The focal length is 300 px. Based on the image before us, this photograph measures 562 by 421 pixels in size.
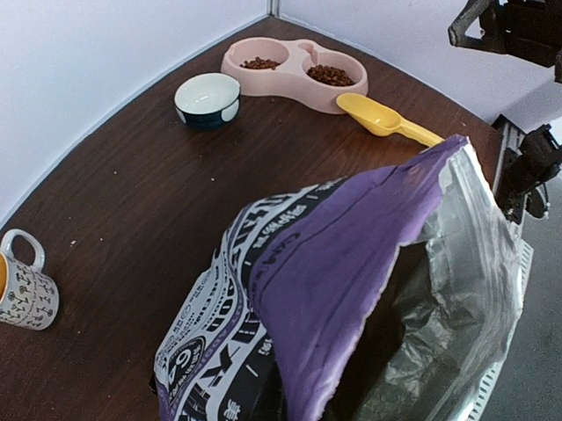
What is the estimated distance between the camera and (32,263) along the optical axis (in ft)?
1.21

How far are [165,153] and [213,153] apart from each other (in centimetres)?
8.5

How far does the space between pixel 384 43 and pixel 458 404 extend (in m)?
0.79

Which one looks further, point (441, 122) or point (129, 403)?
point (441, 122)

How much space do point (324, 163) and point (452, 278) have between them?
1.148 ft

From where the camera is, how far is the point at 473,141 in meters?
0.53

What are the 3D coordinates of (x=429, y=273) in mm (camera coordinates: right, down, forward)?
(87, 37, 155)

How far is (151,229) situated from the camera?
40.8 centimetres

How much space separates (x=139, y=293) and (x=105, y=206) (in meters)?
0.16

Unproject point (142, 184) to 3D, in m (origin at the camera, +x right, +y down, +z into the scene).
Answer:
(-0.224, -0.044, 0.445)

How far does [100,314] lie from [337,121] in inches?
19.84

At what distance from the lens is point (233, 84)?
475 millimetres

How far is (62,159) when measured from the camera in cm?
46.8

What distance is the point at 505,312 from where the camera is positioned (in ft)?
0.39

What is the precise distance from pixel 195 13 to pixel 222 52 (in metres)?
0.12

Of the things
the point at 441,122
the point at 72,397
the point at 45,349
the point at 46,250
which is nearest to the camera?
the point at 72,397

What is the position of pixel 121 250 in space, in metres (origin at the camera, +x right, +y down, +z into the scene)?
(-0.235, 0.057, 0.391)

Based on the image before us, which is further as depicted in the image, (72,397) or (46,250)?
(46,250)

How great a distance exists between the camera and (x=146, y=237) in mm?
402

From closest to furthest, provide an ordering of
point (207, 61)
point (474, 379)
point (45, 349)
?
point (474, 379)
point (45, 349)
point (207, 61)

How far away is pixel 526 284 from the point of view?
0.38m

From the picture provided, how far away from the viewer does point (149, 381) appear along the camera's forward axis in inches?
11.26

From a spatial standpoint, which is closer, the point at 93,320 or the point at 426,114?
the point at 93,320
